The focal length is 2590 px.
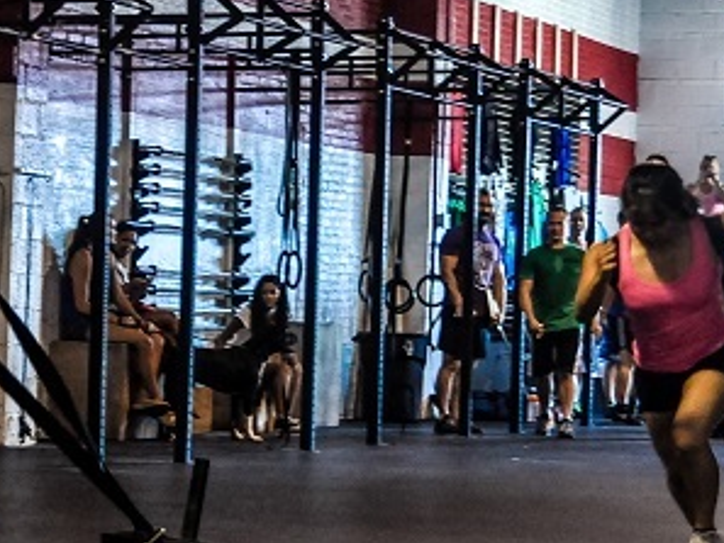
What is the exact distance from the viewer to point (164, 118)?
19.7 m

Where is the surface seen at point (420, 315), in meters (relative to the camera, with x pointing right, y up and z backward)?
(0.55, -0.41, -24.32)

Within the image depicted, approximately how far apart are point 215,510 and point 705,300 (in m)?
3.19

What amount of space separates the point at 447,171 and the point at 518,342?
4282mm

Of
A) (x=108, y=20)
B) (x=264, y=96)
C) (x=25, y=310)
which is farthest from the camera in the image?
(x=264, y=96)

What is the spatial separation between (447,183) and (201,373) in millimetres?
6848

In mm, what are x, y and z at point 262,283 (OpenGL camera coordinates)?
(-715, -87, -18534)

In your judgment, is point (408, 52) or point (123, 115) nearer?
point (123, 115)

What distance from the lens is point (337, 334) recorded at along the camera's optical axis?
896 inches

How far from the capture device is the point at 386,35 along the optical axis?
672 inches

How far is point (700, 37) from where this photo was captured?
31052 mm

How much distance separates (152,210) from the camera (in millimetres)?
19016

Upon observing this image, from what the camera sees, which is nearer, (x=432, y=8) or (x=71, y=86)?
(x=71, y=86)

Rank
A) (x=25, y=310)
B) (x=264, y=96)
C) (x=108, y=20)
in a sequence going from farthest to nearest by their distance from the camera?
(x=264, y=96) > (x=25, y=310) > (x=108, y=20)

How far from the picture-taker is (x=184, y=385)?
50.0ft

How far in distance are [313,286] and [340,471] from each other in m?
2.00

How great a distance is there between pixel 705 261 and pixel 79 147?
954 centimetres

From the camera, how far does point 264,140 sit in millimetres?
21388

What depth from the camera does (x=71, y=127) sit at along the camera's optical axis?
1820 cm

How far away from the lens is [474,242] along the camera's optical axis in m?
19.4

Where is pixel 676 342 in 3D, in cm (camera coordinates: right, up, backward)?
(113, -25, -937)

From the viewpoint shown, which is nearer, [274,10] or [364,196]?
[274,10]

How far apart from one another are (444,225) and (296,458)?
869cm
